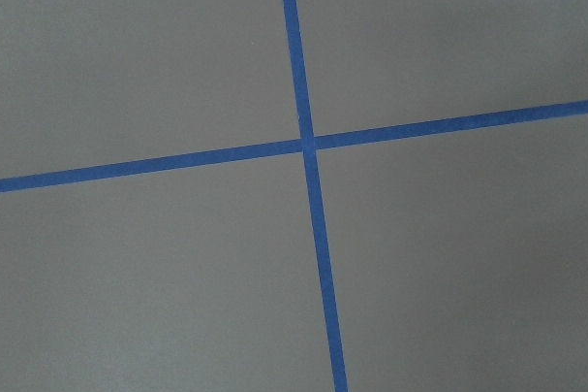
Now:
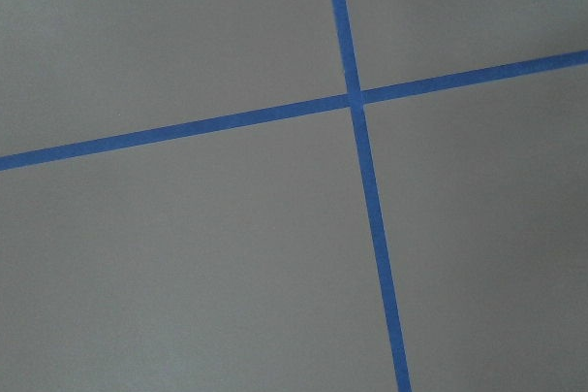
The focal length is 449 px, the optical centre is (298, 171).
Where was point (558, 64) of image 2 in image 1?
[506, 120]
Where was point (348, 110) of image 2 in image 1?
[301, 154]
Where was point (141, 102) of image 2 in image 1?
[104, 137]
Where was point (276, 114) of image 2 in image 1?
[232, 155]
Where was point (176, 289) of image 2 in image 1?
[130, 317]
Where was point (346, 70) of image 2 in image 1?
[300, 116]
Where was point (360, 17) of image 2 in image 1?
[316, 67]
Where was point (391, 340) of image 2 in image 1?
[334, 376]
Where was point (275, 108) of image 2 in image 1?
[231, 149]
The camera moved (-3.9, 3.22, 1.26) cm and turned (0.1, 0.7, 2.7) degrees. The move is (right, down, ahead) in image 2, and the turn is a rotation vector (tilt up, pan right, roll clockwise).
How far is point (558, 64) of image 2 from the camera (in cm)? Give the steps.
Same point in image 1: (506, 120)
Lens distortion: small
With the camera's turn undone = (506, 120) rotated by (-0.1, -0.7, -2.7) degrees = (497, 112)
Parallax in x = 497 − 558 = -61 px
Pixels from centre = 497 − 298 = 199 px
Depth = (focal length × move right − pixels from centre × move ahead) ÷ parallax = (449 × (-3.9) − 199 × 1.26) ÷ (-61) = (-1751.1 − 250.74) ÷ (-61) = -2001.84 ÷ (-61) = 32.8 cm
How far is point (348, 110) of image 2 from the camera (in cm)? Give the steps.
Same point in image 1: (301, 154)
Lens distortion: small
With the camera's turn undone = (301, 154) rotated by (-0.1, -0.7, -2.7) degrees = (295, 155)
Parallax in x = 295 − 348 = -53 px
Pixels from centre = 295 − 298 = -3 px
Depth = (focal length × move right − pixels from centre × move ahead) ÷ parallax = (449 × (-3.9) − (-3) × 1.26) ÷ (-53) = (-1751.1 − (-3.78)) ÷ (-53) = -1747.32 ÷ (-53) = 33.0 cm
